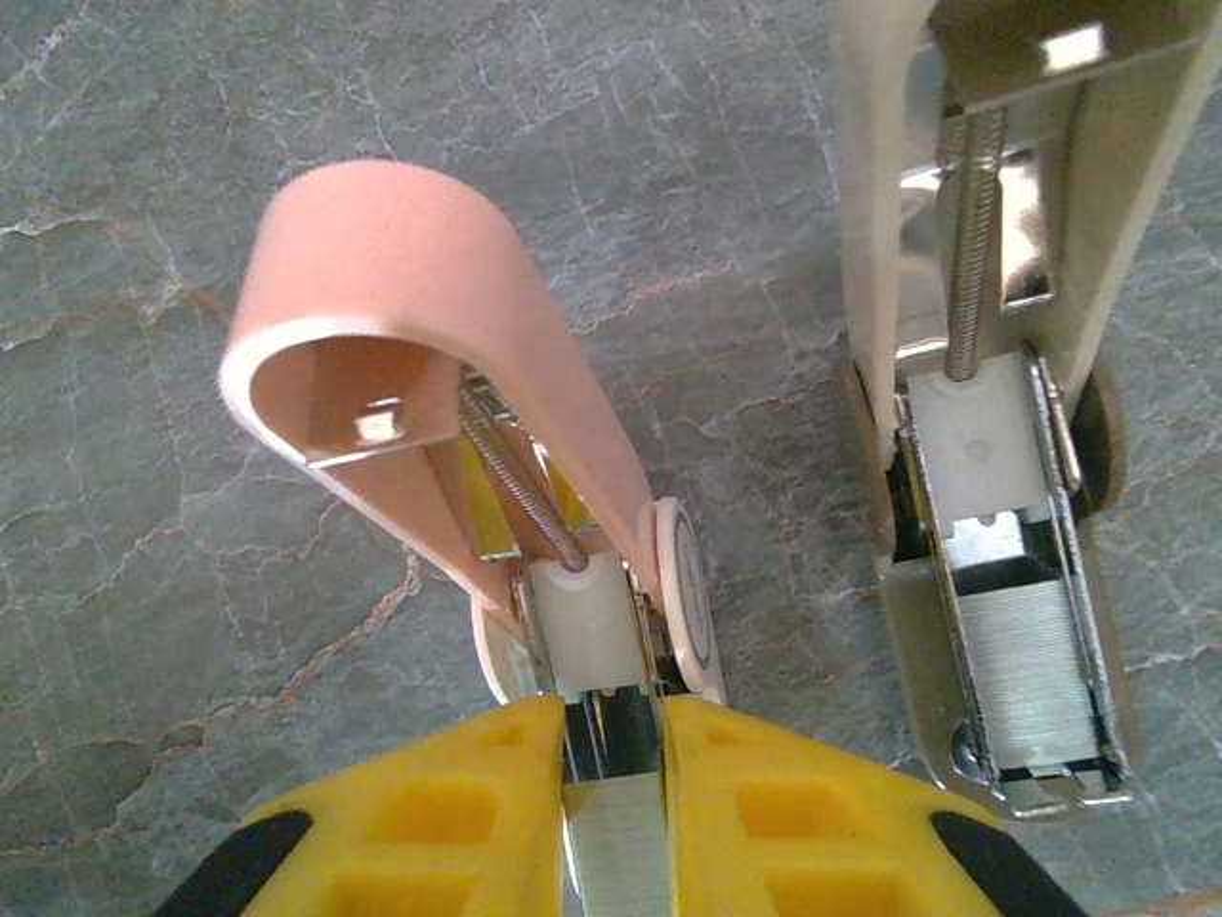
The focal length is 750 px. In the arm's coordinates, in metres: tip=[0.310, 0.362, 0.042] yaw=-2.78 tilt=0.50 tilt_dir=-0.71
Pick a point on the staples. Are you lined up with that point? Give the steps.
Staples: at (615, 870)
Going straight down, the gripper lands at: (621, 733)
Error right in the picture ≈ 0.000 m
Error up in the picture ≈ -0.016 m
Picture right, in the arm's axes = (cos(yaw), sin(yaw)) = (cos(-2.78), sin(-2.78)) = (-0.935, -0.354)
Picture up, in the arm's axes = (-sin(yaw), cos(yaw)) = (0.354, -0.935)
Move = error right · picture right + error up · picture up = 0.000 · (-0.935, -0.354) + (-0.016) · (0.354, -0.935) = (-0.006, 0.015) m
Goal = tip + move = (0.310, 0.362) + (-0.006, 0.015) = (0.304, 0.377) m
Distance to move = √((-0.006)² + 0.015²) = 0.016 m
Lined up (within 0.02 m)? 0.016 < 0.02, so yes
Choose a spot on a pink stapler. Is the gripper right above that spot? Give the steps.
Pink stapler: at (440, 287)
Going straight down, the gripper lands at: (621, 733)
Error right in the picture ≈ -0.002 m
Error up in the picture ≈ 0.047 m
Picture right, in the arm's axes = (cos(yaw), sin(yaw)) = (cos(-2.78), sin(-2.78)) = (-0.935, -0.354)
Picture up, in the arm's axes = (-sin(yaw), cos(yaw)) = (0.354, -0.935)
Move = error right · picture right + error up · picture up = -0.002 · (-0.935, -0.354) + 0.047 · (0.354, -0.935) = (0.019, -0.043) m
Goal = tip + move = (0.310, 0.362) + (0.019, -0.043) = (0.329, 0.319) m
Distance to move = √(0.019² + (-0.043)²) = 0.047 m
Lined up (within 0.02 m)? 0.047 ≥ 0.02, so no
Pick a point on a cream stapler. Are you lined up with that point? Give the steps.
Cream stapler: at (869, 230)
Going straight down, the gripper lands at: (621, 733)
Error right in the picture ≈ 0.028 m
Error up in the picture ≈ 0.054 m
Picture right, in the arm's axes = (cos(yaw), sin(yaw)) = (cos(-2.78), sin(-2.78)) = (-0.935, -0.354)
Picture up, in the arm's axes = (-sin(yaw), cos(yaw)) = (0.354, -0.935)
Move = error right · picture right + error up · picture up = 0.028 · (-0.935, -0.354) + 0.054 · (0.354, -0.935) = (-0.007, -0.060) m
Goal = tip + move = (0.310, 0.362) + (-0.007, -0.060) = (0.303, 0.302) m
Distance to move = √((-0.007)² + (-0.060)²) = 0.060 m
Lined up (within 0.02 m)? 0.060 ≥ 0.02, so no
